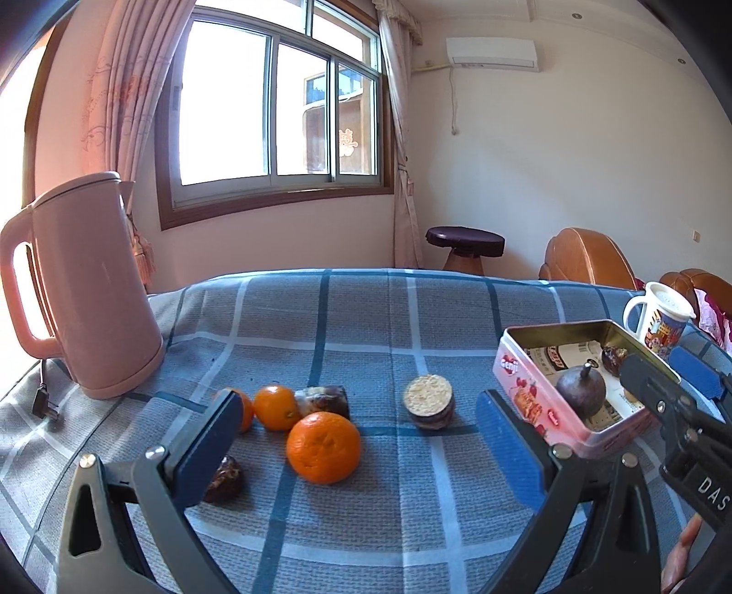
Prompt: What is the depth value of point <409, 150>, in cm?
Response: 222.7 cm

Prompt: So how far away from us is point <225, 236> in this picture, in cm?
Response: 107.8 cm

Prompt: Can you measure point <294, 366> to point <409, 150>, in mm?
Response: 2549 mm

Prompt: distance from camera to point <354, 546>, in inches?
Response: 4.7 in

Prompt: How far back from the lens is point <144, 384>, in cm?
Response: 23.5 cm

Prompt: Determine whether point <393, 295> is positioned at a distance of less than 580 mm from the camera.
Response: Yes

